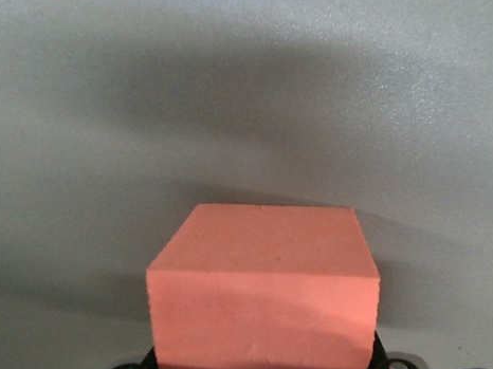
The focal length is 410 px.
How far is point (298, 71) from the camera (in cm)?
15.0
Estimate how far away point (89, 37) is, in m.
0.15
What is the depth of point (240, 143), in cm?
15.6
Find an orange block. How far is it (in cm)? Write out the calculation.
Position in the image: (262, 291)
Edges: (151, 316), (376, 316)
Size in pixels = 376 - 151 = 225 px
Physical size ~ 6.0 cm
Distance = focal length * physical size / size in pixels = 410 * 6.0 / 225 = 10.9 cm
